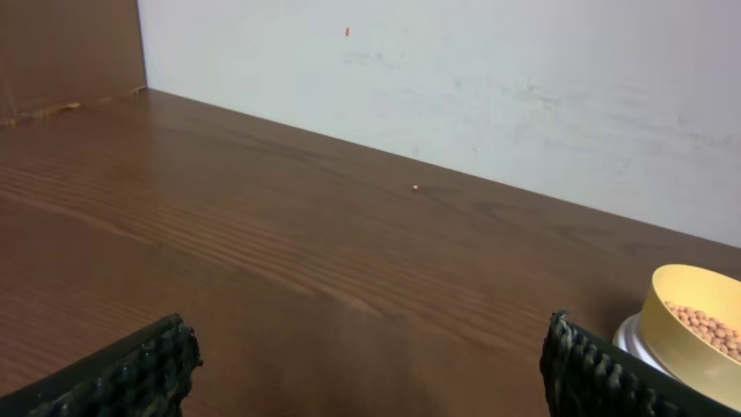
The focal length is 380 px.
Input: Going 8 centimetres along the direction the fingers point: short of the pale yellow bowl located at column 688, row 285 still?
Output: Yes.
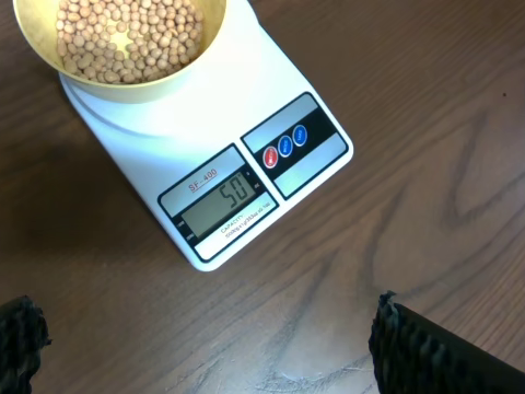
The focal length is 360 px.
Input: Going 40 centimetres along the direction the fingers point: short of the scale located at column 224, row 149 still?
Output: No.
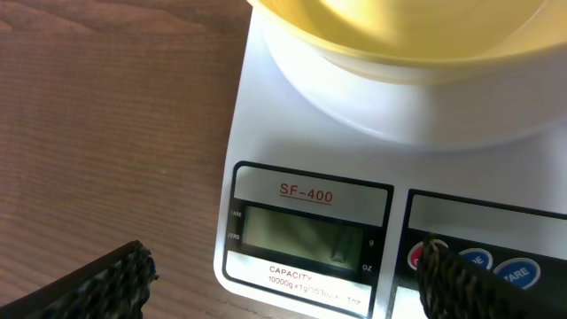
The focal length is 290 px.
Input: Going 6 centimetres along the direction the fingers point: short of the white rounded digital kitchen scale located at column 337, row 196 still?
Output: No.
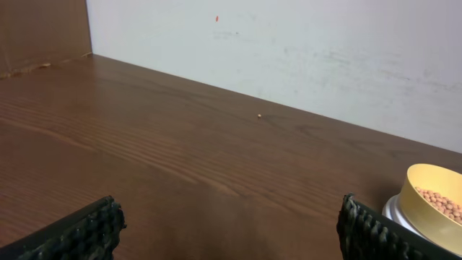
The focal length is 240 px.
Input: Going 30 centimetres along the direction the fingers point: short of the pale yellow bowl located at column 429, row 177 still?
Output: No.
